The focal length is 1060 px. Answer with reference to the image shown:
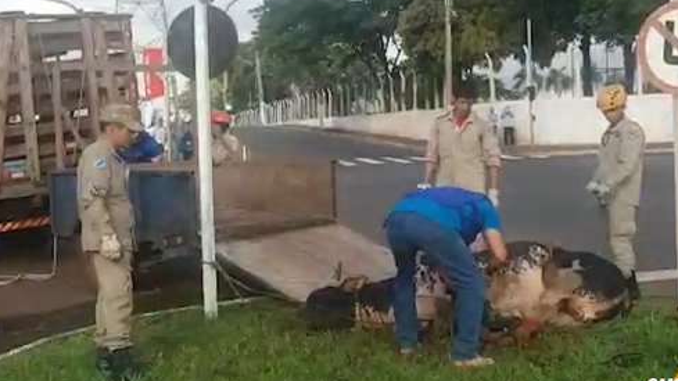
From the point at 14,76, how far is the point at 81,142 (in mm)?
1027

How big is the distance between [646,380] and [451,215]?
4.34ft

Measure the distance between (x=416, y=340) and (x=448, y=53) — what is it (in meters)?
31.3

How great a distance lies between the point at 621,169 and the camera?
24.1ft

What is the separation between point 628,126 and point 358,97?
57.2 m

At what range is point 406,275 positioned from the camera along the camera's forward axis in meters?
6.12

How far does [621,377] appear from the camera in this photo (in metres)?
5.44

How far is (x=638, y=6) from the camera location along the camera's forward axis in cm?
3320

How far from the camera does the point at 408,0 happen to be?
47433mm

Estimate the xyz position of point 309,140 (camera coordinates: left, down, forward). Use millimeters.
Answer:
(1431, -2453, 52120)

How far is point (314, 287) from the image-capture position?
26.9 feet

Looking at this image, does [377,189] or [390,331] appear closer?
[390,331]

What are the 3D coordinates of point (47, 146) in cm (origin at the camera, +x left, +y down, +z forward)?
(321, -49, 1172)

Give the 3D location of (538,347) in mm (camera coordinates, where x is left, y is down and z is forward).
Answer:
(-1156, 907, 6108)

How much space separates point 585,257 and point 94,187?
3.07 m

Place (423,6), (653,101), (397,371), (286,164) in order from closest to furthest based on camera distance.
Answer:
(397,371) → (286,164) → (653,101) → (423,6)

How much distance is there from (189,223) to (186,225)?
33mm

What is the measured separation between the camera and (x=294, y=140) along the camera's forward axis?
171ft

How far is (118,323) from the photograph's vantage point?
6.05m

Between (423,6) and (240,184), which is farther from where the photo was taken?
(423,6)

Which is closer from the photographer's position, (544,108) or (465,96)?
(465,96)

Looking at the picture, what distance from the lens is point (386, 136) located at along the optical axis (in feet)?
173

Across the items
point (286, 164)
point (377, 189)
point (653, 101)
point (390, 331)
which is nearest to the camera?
point (390, 331)
